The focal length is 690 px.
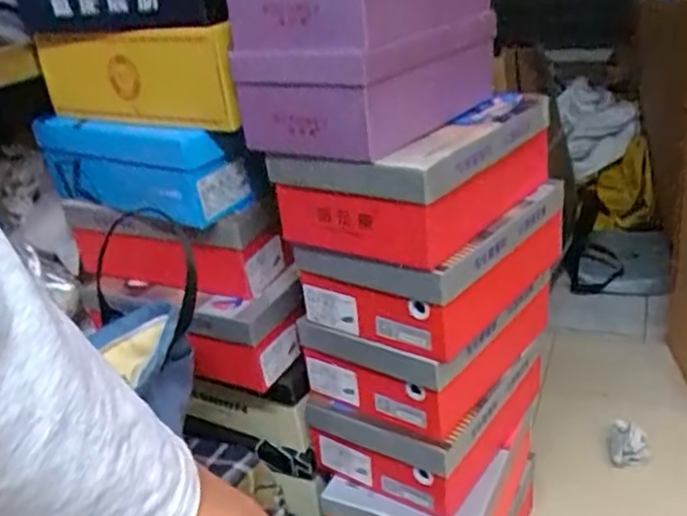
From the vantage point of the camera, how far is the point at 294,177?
0.771 metres

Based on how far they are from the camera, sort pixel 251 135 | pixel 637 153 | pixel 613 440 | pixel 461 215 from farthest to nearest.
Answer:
pixel 637 153
pixel 613 440
pixel 251 135
pixel 461 215

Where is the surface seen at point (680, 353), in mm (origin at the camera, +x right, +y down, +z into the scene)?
(738, 209, 1518)

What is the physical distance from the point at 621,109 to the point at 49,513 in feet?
5.444

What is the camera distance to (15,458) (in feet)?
0.884

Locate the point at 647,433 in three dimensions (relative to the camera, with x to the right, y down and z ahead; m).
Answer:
(0.517, 0.298, 1.180)

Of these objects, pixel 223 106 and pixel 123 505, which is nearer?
pixel 123 505

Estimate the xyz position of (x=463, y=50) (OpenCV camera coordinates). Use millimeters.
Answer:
(125, -217, 726)

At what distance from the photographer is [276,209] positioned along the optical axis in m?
0.824

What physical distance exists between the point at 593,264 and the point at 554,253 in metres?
0.833

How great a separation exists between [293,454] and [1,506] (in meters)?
0.715

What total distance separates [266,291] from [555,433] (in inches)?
24.48

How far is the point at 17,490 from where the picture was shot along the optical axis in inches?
10.74

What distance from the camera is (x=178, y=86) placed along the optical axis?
0.807 m

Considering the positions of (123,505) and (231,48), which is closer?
(123,505)

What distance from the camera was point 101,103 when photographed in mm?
888

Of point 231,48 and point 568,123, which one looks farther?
point 568,123

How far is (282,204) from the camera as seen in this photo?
2.651 ft

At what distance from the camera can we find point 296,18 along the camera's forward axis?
0.689 m

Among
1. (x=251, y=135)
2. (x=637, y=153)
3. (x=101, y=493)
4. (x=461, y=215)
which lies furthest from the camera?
(x=637, y=153)

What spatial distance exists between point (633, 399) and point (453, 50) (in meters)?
0.762

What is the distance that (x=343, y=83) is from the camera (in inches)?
26.53
